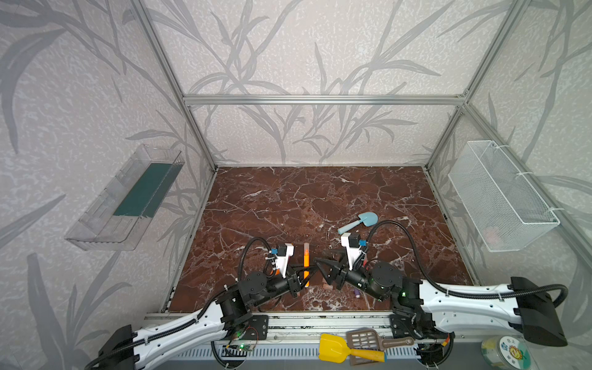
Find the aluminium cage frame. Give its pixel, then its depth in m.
(260, 317), 0.767 m
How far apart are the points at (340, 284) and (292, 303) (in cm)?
30.6
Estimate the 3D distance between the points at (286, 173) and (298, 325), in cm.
70.6
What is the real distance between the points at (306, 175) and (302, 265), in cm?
57.7
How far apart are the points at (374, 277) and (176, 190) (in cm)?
85.9
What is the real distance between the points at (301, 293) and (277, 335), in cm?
14.8
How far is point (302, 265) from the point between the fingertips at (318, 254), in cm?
7.3
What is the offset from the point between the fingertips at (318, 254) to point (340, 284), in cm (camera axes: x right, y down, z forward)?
5.4, 5.2, -7.8
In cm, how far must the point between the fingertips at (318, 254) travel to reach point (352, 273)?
11.4
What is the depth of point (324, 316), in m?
0.787
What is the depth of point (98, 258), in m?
0.615
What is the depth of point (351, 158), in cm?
125.5
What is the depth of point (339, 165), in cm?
124.4
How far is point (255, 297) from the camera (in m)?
0.588
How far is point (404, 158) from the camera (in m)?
1.258
